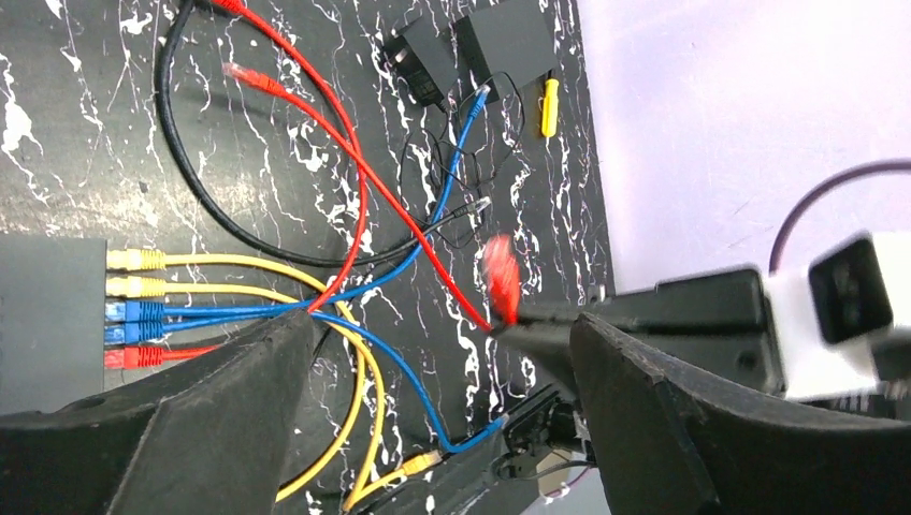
Aligning the TCP with the red plug at (501, 265) requires a shift to the right.
The along-axis distance from the fingertips to the red plug at (501, 265) works out to 3 centimetres.
The yellow plug at (128, 260) is positioned to the gripper's left.
